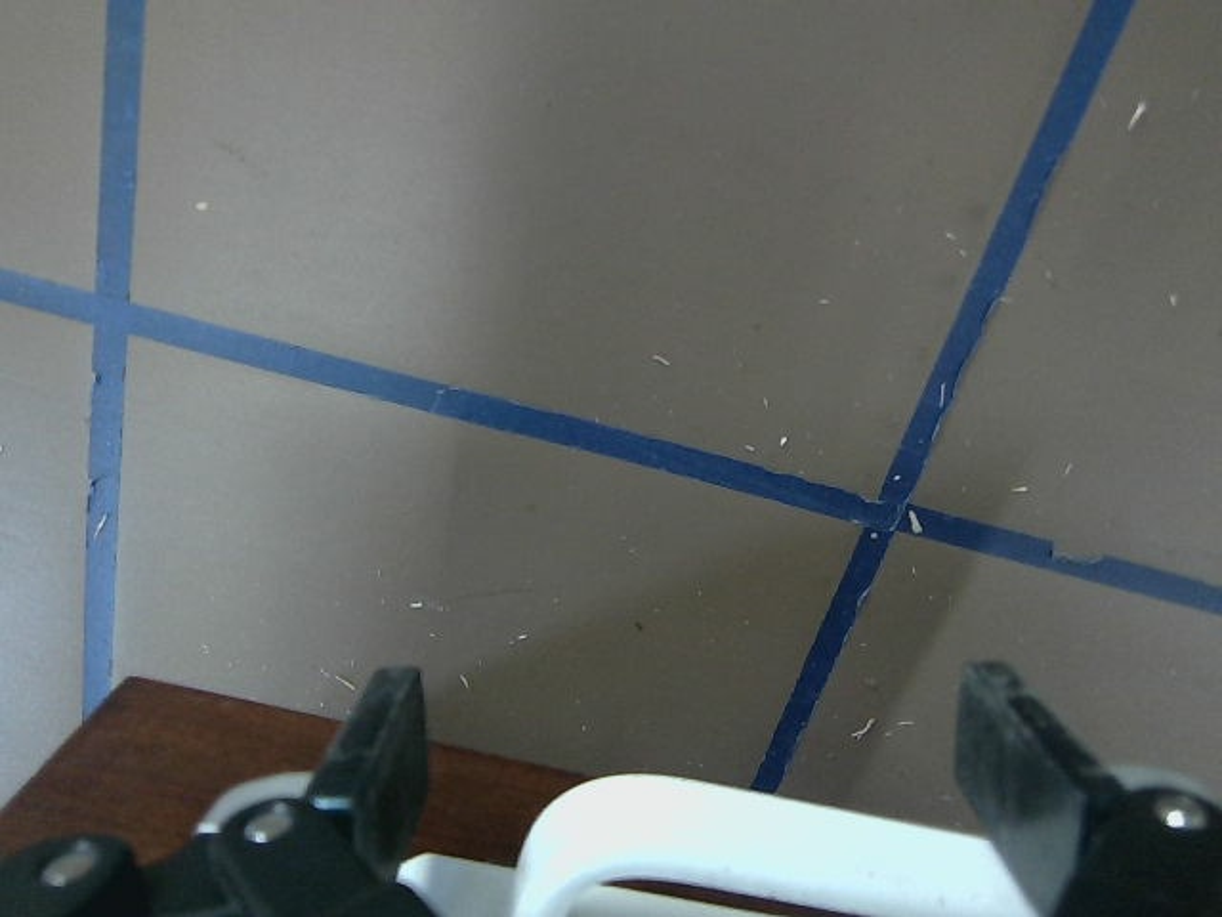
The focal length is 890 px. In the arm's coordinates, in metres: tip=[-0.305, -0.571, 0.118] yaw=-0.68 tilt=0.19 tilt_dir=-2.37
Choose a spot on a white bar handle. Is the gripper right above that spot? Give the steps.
White bar handle: at (671, 826)
Spot straight below the gripper: (680, 433)
Error right in the image: about -0.003 m
Error up in the image: about -0.039 m
Image right, in the arm's axes = (cos(yaw), sin(yaw)) = (cos(-0.68), sin(-0.68)) = (0.778, -0.629)
Image up, in the arm's axes = (-sin(yaw), cos(yaw)) = (0.629, 0.778)
Move = error right * image right + error up * image up = -0.003 * (0.778, -0.629) + (-0.039) * (0.629, 0.778) = (-0.027, -0.028) m
New position = tip + move = (-0.305, -0.571) + (-0.027, -0.028) = (-0.332, -0.599) m
Length of the move = sqrt((-0.027)^2 + (-0.028)^2) = 0.039 m
Lined up (within 0.02 m)? 0.039 >= 0.02, so no
